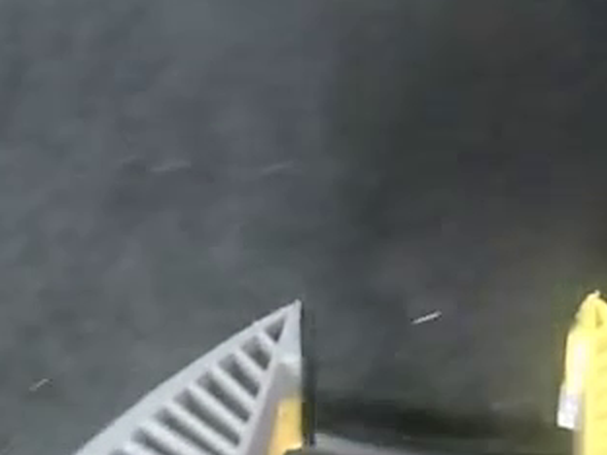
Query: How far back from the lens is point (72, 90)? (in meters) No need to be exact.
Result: 0.14 m.
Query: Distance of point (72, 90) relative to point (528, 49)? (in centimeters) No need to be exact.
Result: 7 cm.
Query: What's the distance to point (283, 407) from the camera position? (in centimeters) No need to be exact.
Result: 11 cm.
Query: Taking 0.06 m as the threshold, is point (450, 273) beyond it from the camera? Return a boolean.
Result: True
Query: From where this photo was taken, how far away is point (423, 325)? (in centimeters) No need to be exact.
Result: 15 cm.
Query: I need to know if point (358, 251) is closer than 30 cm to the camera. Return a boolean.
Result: True
